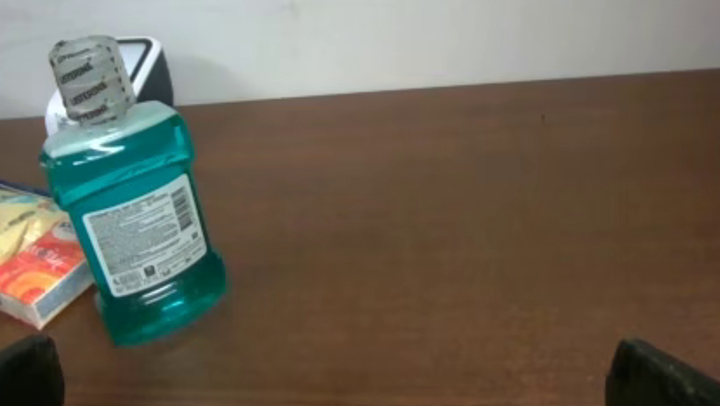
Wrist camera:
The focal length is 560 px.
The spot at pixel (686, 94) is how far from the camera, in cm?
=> 55.8 centimeters
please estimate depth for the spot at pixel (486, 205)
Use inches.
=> 16.9 inches
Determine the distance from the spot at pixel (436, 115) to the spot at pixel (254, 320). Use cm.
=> 30.1 centimeters
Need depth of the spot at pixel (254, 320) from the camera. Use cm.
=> 34.6 centimeters
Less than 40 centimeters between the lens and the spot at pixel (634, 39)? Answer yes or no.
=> No
